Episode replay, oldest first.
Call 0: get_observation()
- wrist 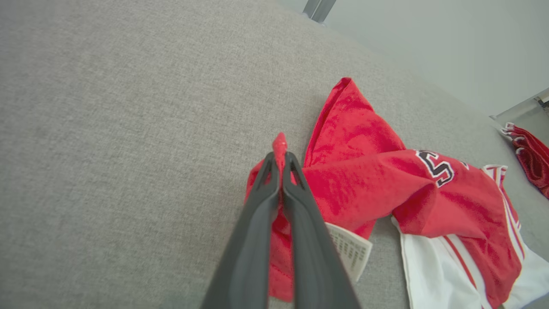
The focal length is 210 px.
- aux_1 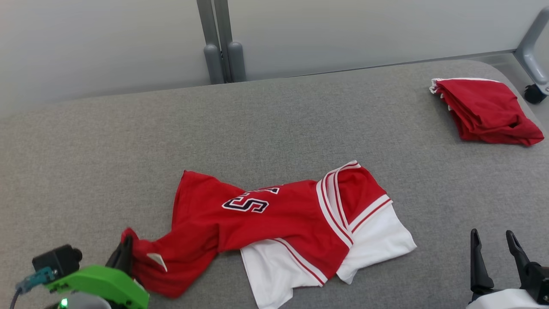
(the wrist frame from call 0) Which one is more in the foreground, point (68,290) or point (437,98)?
point (68,290)
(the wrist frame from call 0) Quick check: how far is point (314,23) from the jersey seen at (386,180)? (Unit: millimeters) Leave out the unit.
307
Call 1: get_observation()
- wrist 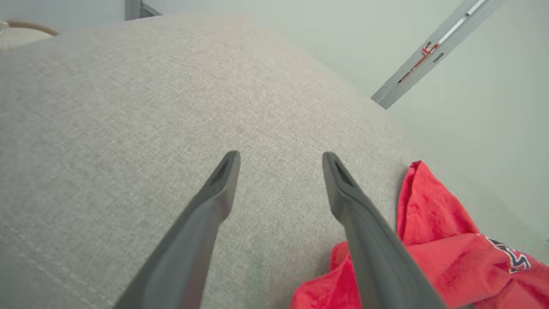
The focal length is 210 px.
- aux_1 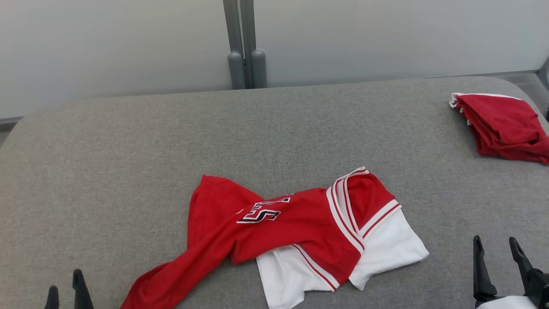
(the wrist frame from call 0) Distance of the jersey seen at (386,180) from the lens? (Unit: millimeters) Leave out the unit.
152
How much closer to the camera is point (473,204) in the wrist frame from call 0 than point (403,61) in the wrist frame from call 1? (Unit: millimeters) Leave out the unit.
441
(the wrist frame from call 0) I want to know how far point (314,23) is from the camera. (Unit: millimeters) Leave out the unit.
351
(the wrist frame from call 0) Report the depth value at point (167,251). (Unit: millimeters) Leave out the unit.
133
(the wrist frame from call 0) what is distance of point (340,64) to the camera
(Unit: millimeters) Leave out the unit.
299
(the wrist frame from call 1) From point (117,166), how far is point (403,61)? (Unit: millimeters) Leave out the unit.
781
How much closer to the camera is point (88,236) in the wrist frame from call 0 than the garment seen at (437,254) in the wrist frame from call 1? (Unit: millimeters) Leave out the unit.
57
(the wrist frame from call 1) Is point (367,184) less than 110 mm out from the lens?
no
